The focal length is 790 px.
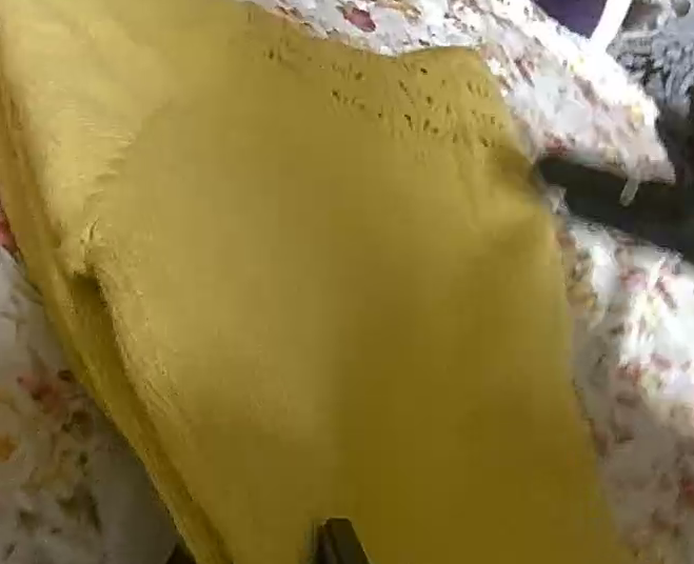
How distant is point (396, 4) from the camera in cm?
47.0

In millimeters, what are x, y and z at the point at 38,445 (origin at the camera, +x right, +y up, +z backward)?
(-58, -30, -136)

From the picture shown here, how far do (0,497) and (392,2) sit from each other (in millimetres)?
414

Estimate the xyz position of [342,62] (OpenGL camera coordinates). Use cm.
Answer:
(-0.1, 7.8, -27.0)

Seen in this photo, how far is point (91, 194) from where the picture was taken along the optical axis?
16.4 cm

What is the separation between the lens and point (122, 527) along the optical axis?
0.446 ft

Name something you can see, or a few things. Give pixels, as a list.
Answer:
- yellow knit garment (281, 249)

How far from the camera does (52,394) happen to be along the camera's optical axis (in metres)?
0.15

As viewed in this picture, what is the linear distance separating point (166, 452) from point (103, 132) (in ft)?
0.28

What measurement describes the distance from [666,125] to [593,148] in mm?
307

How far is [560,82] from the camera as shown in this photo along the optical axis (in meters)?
0.65

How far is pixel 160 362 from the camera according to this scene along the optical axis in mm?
144

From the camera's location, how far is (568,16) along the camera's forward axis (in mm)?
741

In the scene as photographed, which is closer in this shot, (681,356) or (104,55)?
(104,55)

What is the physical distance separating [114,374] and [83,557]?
0.118ft

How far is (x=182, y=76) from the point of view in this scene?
0.710 feet

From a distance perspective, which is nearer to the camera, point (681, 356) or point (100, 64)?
point (100, 64)
